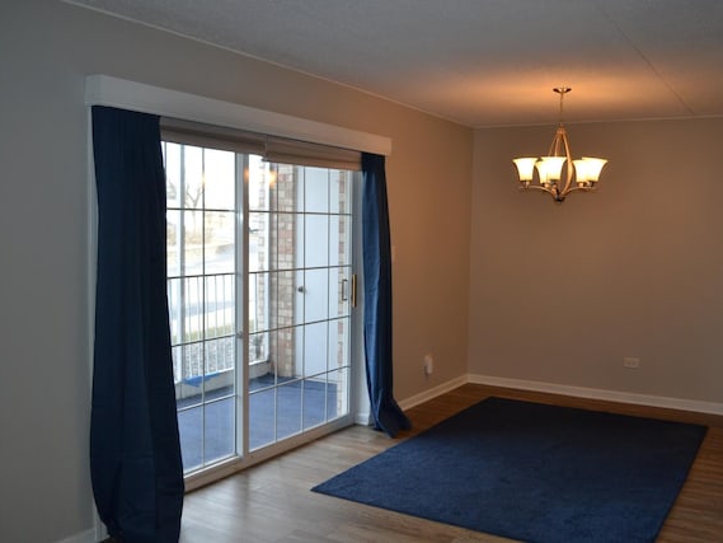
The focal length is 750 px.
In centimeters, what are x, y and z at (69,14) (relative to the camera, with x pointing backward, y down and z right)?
(-351, -119, -135)

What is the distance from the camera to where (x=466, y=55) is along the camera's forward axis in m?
4.26

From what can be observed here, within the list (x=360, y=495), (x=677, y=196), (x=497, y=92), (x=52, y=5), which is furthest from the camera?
(x=677, y=196)

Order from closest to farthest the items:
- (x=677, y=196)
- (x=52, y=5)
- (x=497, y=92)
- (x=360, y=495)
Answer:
(x=52, y=5) < (x=360, y=495) < (x=497, y=92) < (x=677, y=196)

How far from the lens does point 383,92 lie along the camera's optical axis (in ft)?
18.3

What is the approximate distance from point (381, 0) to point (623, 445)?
3725 mm

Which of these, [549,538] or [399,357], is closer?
[549,538]

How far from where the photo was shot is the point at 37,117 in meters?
3.41

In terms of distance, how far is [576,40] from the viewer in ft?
12.7

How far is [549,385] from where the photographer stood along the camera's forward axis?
23.4 ft

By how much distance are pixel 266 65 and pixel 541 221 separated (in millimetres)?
3445

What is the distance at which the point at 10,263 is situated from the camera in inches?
131

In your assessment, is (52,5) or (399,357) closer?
(52,5)

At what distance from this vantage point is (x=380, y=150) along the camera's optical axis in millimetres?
5678

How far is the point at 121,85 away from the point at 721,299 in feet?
16.9

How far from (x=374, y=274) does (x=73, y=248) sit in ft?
8.24

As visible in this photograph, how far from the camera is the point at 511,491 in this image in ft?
14.7

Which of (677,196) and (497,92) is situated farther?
(677,196)

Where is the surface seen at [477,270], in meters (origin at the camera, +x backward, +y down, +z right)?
(-7.46, -0.01, 1.15)

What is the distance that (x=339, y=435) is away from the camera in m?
5.59

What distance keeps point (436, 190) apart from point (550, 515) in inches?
131

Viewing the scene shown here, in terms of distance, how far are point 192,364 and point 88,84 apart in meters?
1.68

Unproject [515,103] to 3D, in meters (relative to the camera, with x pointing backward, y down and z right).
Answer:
(-5.89, -1.32, 1.21)
